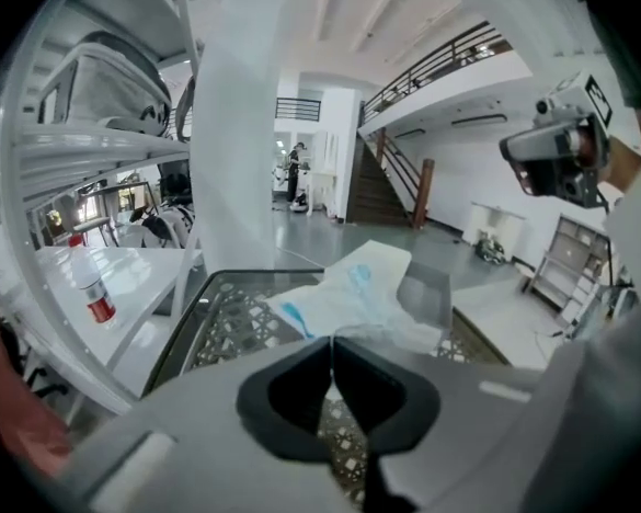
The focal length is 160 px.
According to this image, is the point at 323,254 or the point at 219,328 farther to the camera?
the point at 323,254

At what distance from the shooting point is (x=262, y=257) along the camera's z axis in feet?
1.775

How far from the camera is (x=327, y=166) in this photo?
10.454 feet

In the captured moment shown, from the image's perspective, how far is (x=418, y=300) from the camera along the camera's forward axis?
0.398 m

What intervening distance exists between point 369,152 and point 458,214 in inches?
111.87

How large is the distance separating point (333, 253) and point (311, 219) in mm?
1280

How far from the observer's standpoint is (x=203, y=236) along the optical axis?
18.64 inches

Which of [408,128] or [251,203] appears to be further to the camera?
[408,128]

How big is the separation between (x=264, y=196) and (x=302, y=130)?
585.8cm

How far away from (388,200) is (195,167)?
3490mm

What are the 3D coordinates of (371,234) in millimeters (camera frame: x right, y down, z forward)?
(737, -323, 2292)

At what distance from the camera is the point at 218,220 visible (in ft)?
1.516

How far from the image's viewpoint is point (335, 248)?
167.8 cm

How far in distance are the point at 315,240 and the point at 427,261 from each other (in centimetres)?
126.4

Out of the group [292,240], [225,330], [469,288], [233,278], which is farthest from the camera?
[292,240]

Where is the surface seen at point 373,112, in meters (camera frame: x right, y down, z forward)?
(1.655, -4.618, 4.147)

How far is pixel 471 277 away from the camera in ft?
4.350

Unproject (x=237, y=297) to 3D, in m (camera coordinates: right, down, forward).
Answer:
(-0.207, 0.102, 0.380)

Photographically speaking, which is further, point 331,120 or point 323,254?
point 331,120

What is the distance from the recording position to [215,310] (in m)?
0.325

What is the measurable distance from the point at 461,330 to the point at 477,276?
1.683m

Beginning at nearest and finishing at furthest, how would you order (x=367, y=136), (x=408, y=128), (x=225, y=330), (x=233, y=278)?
(x=225, y=330), (x=233, y=278), (x=408, y=128), (x=367, y=136)

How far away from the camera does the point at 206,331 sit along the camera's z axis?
0.907 feet
